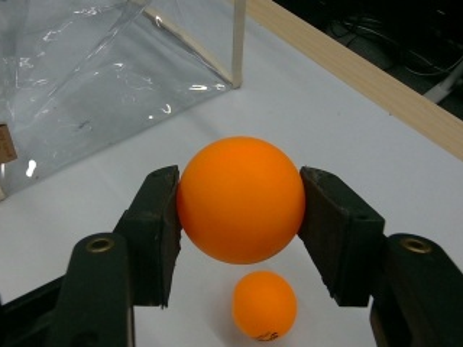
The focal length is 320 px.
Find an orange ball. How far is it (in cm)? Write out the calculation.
Pixel: (264, 295)
Edges: (233, 306), (295, 306)
Apparent size = 295 − 233 = 62 px
Real size ≈ 3.6 cm
Depth = focal length × real size / apparent size = 320 × 3.6 / 62 = 18.6 cm
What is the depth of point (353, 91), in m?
0.35
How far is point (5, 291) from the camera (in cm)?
20.0
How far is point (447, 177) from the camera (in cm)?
29.1
